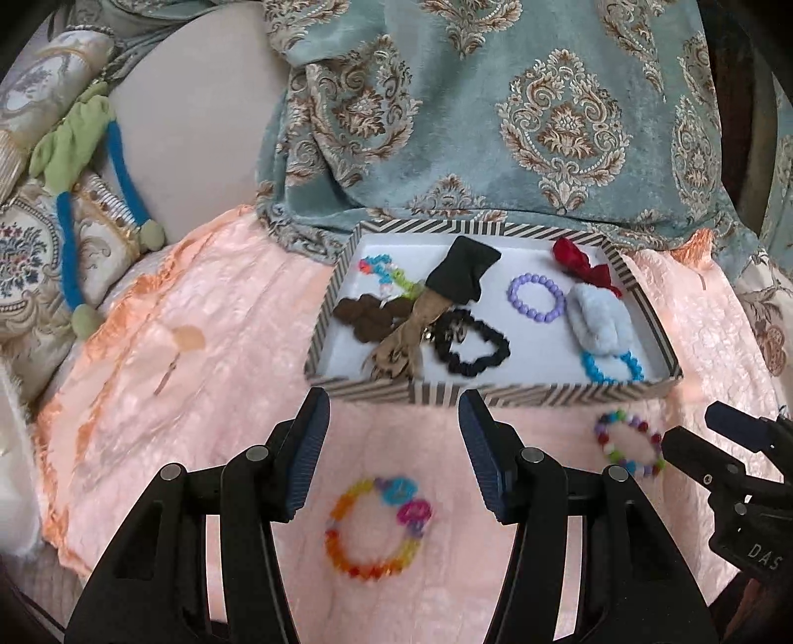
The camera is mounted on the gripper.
For the striped tray @ x=543, y=372 to get to the brown scrunchie @ x=372, y=323, it must be dragged across the image to the left.
The brown scrunchie @ x=372, y=323 reaches the black scrunchie @ x=455, y=320 after moving, by the camera's directions, 2.9 in to the right, 0.1 in up and 0.1 in back.
